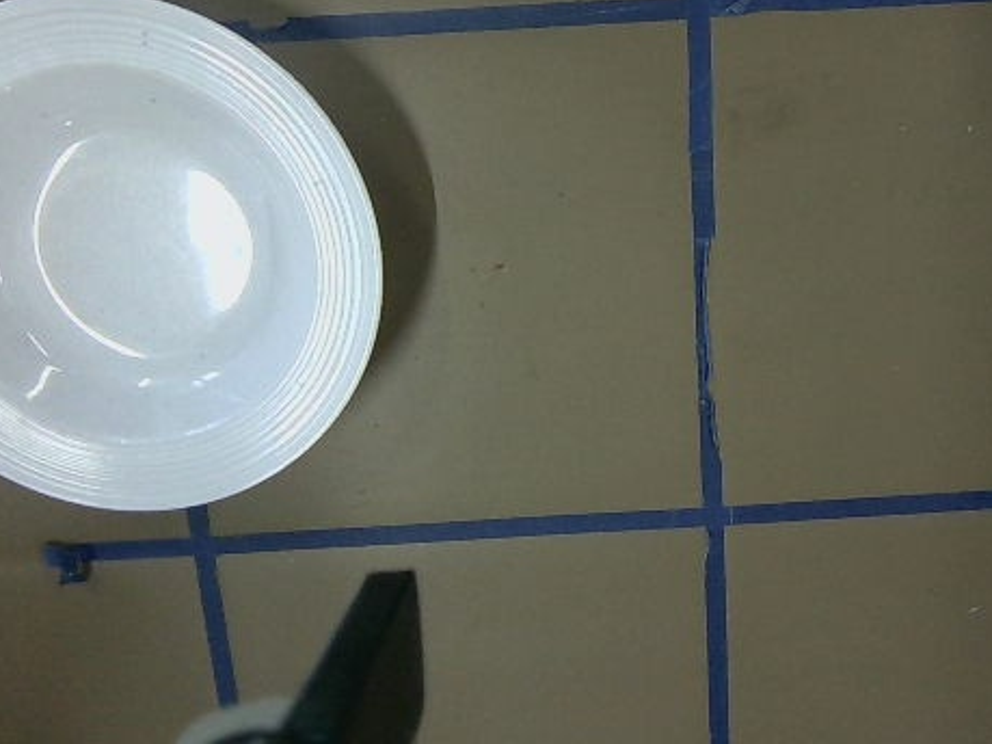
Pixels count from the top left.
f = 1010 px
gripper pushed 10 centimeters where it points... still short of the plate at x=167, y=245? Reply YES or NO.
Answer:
YES
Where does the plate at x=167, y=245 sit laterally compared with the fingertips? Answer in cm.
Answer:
The left/right displacement of the plate at x=167, y=245 relative to the tool tip is 22.3 centimeters left.
